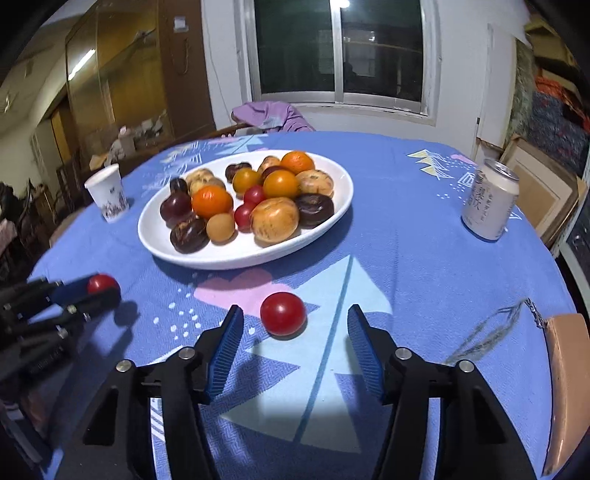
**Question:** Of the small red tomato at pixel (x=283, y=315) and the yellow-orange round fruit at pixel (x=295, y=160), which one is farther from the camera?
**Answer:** The yellow-orange round fruit.

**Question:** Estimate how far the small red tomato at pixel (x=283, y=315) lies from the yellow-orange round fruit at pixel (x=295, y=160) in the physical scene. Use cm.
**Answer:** 19.9 cm.

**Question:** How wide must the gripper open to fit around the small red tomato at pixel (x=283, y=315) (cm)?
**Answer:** 3.0 cm.

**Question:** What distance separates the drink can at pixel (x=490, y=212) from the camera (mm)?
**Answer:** 189 mm.

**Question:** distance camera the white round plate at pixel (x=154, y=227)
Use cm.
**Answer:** 22.9 cm.

